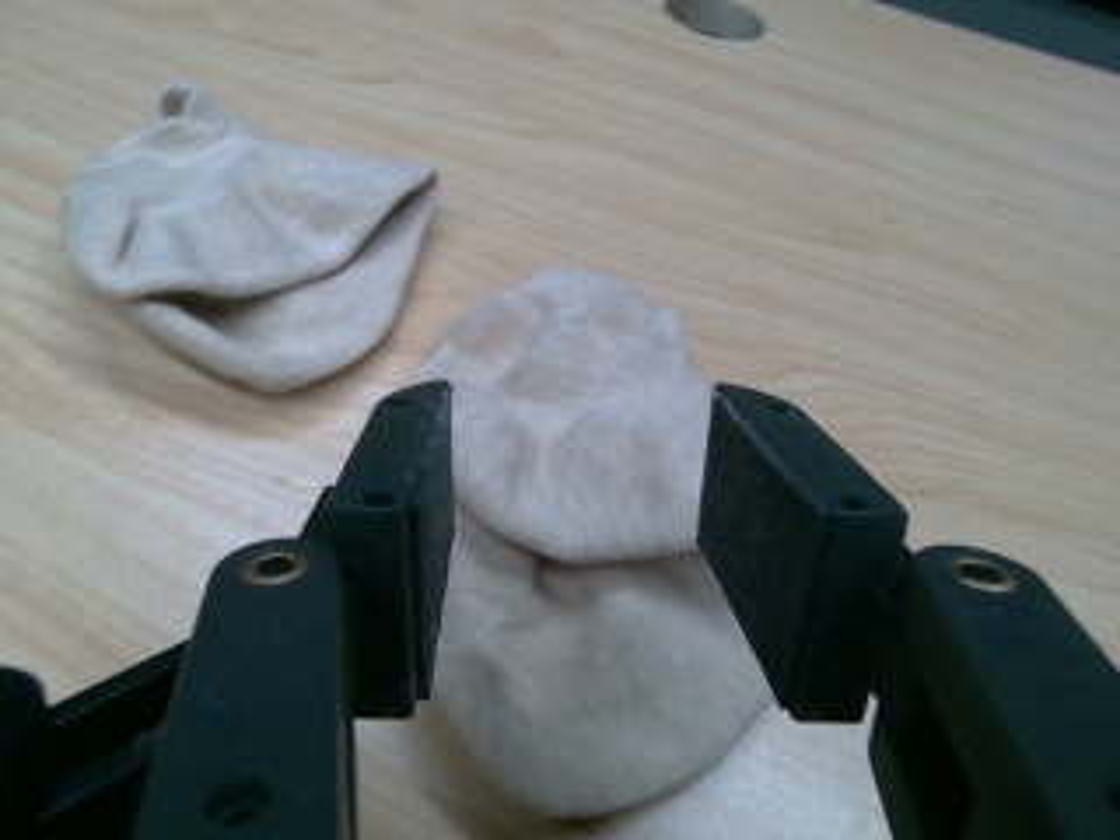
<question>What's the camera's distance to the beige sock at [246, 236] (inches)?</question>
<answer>Looks like 7.1in.</answer>
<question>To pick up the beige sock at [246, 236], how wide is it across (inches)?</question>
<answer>It's about 3.2in across.</answer>
